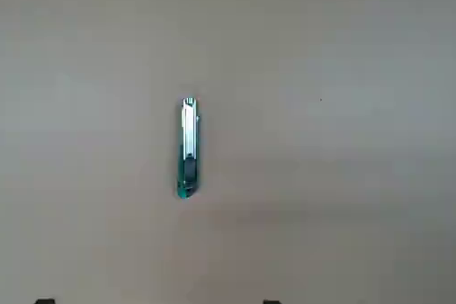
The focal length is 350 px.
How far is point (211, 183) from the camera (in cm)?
62.0
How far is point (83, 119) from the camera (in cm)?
59.9
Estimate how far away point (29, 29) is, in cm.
57.3
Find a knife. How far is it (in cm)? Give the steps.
Pixel: (189, 148)
Endpoints: (187, 197), (190, 97)
Apparent span = √((190 - 187)² + (197 - 97)²) = 100 px
Physical span ≈ 16.9 cm
Distance from the camera = focal length · physical span / apparent span = 350 · 16.9 / 100 = 59.1 cm
